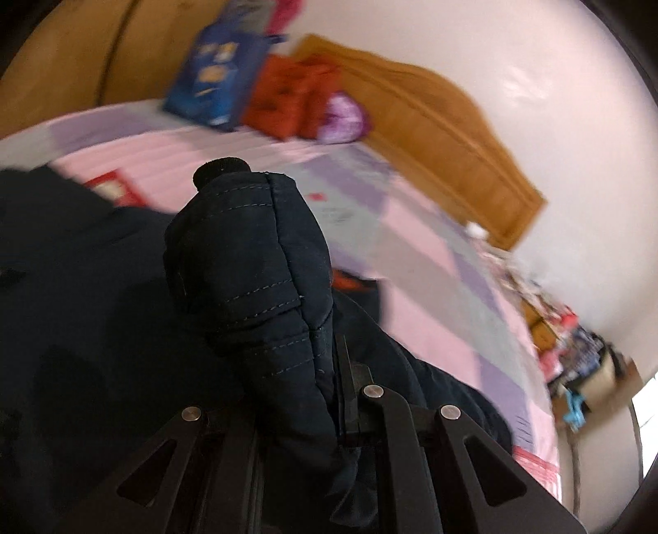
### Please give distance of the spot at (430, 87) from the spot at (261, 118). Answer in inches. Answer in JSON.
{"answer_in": 44.1}

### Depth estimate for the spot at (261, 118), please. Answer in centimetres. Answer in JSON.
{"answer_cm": 76.8}

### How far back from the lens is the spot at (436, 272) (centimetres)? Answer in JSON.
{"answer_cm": 74.5}

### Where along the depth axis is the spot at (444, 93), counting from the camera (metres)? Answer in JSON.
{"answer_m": 1.113}

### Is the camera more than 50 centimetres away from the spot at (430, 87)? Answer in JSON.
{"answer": true}

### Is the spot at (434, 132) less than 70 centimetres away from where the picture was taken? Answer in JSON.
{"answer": false}

